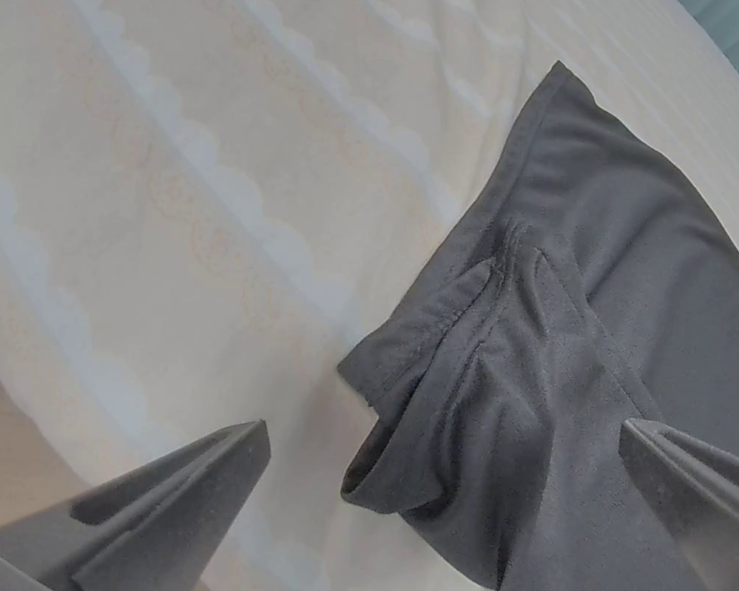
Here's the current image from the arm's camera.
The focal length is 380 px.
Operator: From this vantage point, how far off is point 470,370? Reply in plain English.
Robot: I'd estimate 0.131 metres.
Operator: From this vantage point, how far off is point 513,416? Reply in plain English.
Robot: I'd estimate 0.122 metres.
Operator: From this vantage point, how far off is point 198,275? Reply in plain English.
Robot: I'd estimate 0.134 metres.
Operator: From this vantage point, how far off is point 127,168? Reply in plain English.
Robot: I'd estimate 0.134 metres.
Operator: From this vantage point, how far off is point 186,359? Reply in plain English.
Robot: I'd estimate 0.125 metres.
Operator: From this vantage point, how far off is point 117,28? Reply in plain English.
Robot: I'd estimate 0.145 metres.
